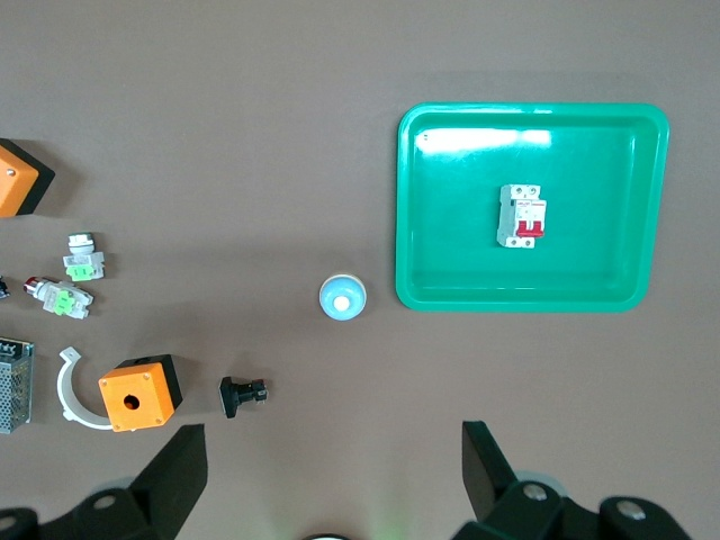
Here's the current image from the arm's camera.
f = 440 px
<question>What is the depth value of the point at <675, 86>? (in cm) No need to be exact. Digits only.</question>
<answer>54</answer>
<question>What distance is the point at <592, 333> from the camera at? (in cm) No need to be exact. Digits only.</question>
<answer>61</answer>
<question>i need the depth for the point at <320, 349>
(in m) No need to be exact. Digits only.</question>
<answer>0.62</answer>
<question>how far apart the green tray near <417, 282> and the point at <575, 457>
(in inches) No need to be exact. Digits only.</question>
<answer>14</answer>
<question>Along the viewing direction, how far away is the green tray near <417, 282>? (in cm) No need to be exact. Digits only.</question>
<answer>60</answer>
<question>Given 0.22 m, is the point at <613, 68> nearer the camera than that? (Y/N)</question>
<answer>N</answer>
